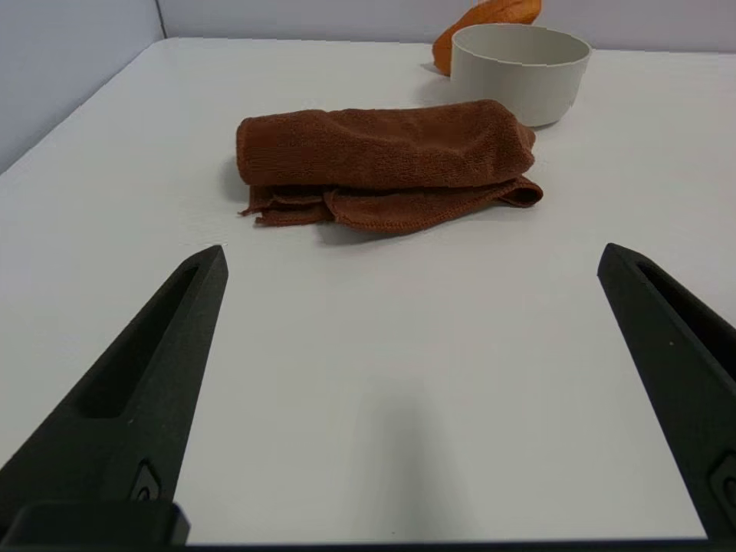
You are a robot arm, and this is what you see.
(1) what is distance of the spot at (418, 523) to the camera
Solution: 17.1 cm
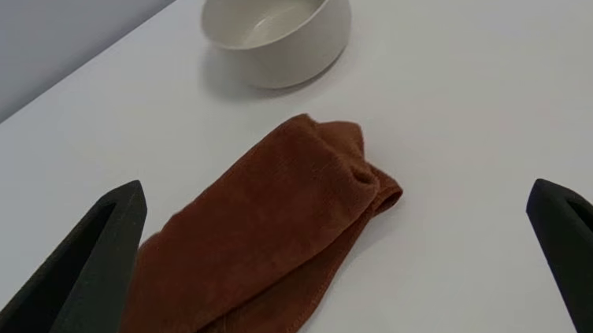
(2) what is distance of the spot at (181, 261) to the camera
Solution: 30.3 cm
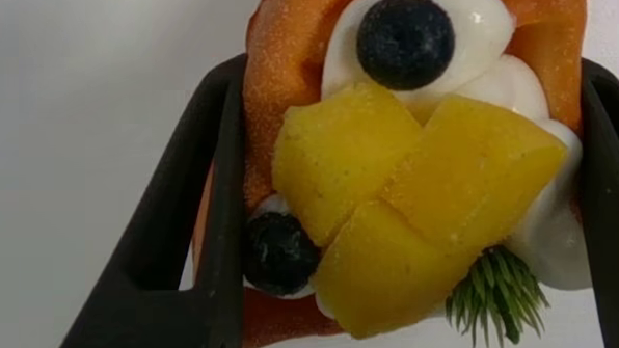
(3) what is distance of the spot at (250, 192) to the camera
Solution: 11.8 cm
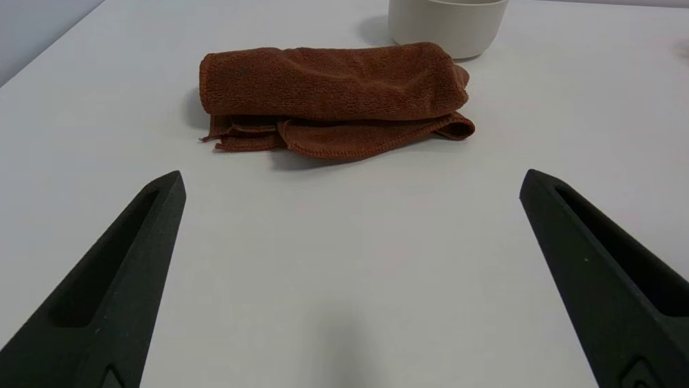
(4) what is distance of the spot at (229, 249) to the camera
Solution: 23.5 cm
